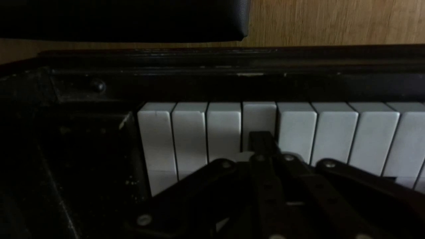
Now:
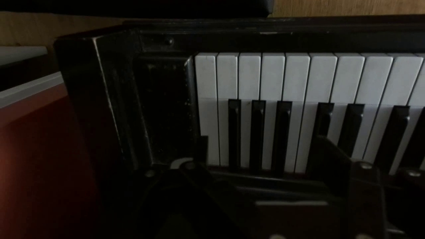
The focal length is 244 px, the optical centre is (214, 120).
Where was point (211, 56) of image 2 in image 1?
[163, 112]
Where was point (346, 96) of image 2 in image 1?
[369, 166]
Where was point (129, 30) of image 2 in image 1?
[25, 73]
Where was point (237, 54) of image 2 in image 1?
[205, 107]
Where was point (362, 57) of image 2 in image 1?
[396, 113]
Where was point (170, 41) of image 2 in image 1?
[100, 86]
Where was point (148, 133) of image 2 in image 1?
[74, 222]
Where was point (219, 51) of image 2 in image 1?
[177, 101]
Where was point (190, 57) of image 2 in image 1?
[129, 114]
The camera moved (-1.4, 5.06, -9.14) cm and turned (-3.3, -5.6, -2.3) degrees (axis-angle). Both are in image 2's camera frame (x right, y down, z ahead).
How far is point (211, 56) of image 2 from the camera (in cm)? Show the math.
Same point in image 1: (163, 112)
Lens distortion: small
Without the rotation = (163, 112) rotated by (3.3, 5.6, 2.3) degrees = (188, 97)
Shift in y = 97 − 56 = 41 px
Pixels from centre = 97 − 120 = -23 px
Depth = (focal length × move down − pixels from centre × move ahead) ÷ shift = (244 × 5.06 − (-23) × (-9.14)) ÷ 41 = (1234.64 − 210.22) ÷ 41 = 1024.42 ÷ 41 = 25.0 cm
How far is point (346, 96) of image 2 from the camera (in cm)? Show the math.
Same point in image 1: (369, 166)
Lens distortion: small
Without the rotation = (369, 166) rotated by (3.3, 5.6, 2.3) degrees = (401, 161)
Shift in y = 161 − 96 = 65 px
Pixels from centre = 161 − 120 = 41 px
Depth = (focal length × move down − pixels from centre × move ahead) ÷ shift = (244 × 5.06 − 41 × (-9.14)) ÷ 65 = (1234.64 − (-374.74)) ÷ 65 = 1609.38 ÷ 65 = 24.8 cm
